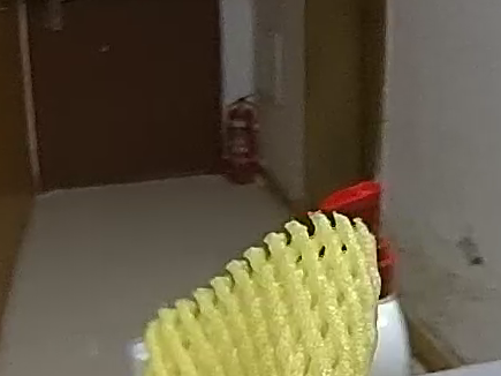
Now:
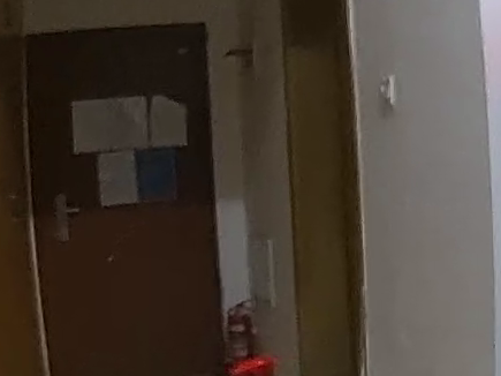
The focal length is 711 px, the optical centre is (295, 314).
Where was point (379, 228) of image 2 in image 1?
[408, 27]
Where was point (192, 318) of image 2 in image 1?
[190, 111]
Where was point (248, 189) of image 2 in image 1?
out of view
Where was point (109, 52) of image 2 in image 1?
out of view
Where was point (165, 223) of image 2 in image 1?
[165, 12]
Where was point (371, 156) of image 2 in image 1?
out of view
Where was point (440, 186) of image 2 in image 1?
out of view
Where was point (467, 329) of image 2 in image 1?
out of view
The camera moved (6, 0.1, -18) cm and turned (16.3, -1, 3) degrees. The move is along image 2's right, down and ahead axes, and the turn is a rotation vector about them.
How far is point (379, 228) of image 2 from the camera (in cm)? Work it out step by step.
Match in image 1: (408, 27)
Lens distortion: too large to triangulate
Depth: about 215.5 cm
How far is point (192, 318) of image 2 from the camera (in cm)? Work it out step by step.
Match in image 1: (190, 111)
Lens distortion: too large to triangulate
Depth: about 406.3 cm
